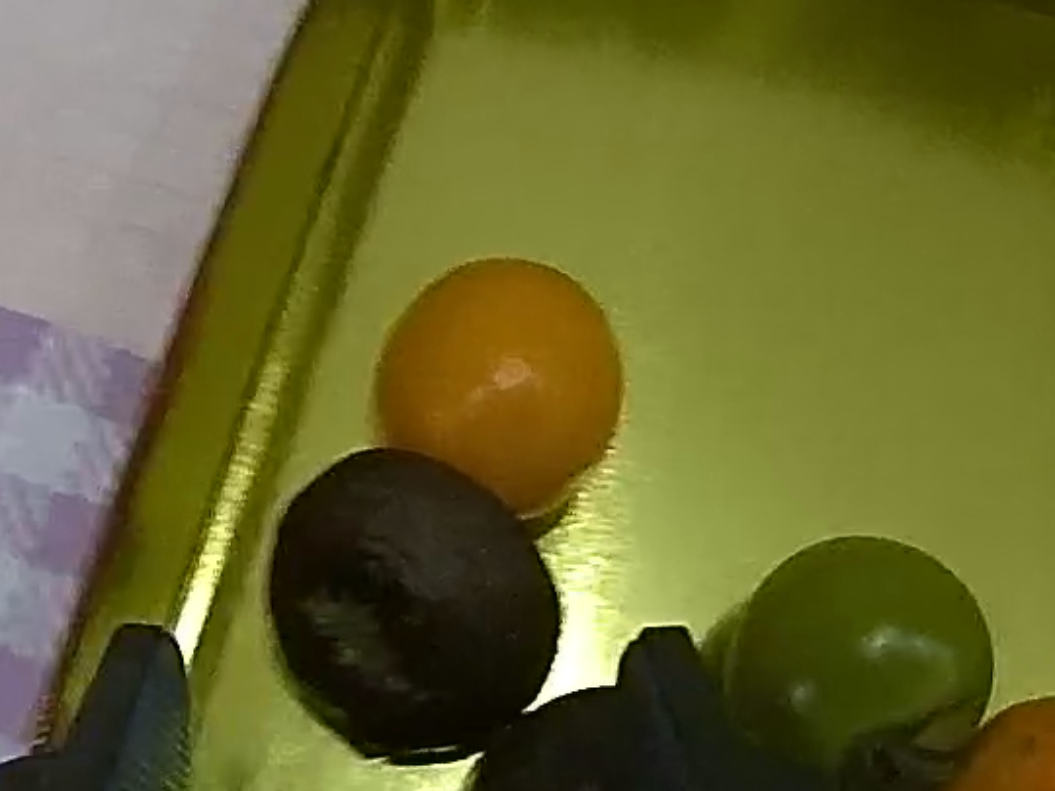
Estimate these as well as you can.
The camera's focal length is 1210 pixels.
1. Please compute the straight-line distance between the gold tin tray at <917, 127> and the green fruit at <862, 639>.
13 cm
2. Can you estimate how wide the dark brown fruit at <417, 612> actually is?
4 cm
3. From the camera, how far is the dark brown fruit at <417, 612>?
15 cm
